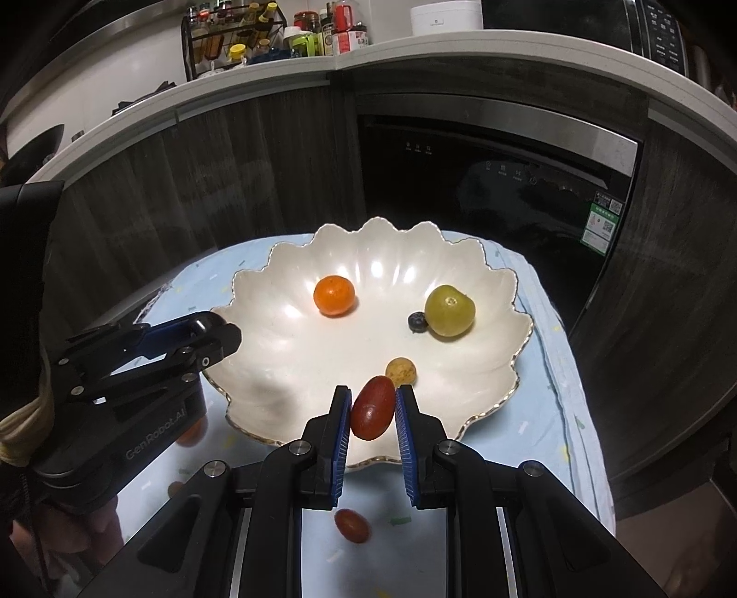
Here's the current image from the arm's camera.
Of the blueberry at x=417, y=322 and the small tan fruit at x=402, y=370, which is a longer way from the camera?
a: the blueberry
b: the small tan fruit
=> a
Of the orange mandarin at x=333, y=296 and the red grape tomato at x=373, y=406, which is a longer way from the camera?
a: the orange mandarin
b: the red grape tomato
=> a
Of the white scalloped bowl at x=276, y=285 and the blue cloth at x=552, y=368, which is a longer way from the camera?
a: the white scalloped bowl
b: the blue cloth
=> a
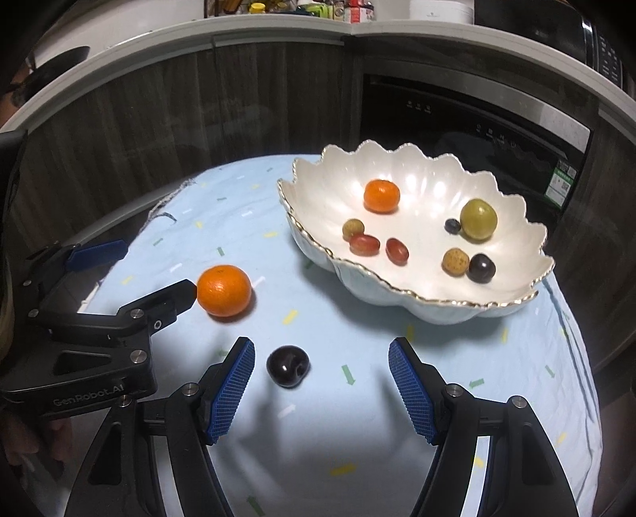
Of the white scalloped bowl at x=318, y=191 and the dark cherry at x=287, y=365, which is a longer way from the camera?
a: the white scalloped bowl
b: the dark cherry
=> a
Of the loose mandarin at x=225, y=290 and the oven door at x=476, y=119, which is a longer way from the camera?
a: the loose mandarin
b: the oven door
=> b
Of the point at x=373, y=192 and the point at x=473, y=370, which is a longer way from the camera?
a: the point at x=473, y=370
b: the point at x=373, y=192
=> b
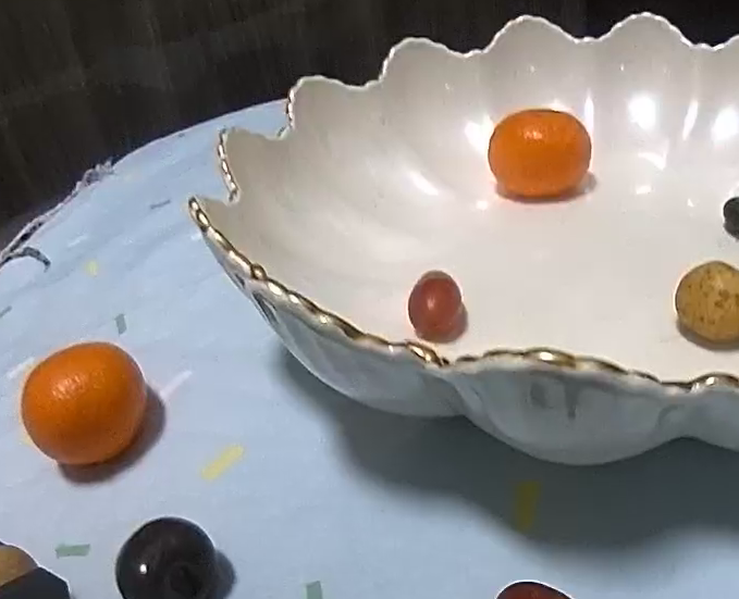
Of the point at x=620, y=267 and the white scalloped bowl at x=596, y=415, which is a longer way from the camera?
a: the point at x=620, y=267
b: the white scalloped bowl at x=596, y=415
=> a
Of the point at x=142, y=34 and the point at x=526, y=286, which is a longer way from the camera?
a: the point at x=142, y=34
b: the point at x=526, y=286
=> a
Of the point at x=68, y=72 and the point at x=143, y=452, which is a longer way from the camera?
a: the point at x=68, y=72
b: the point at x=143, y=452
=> a
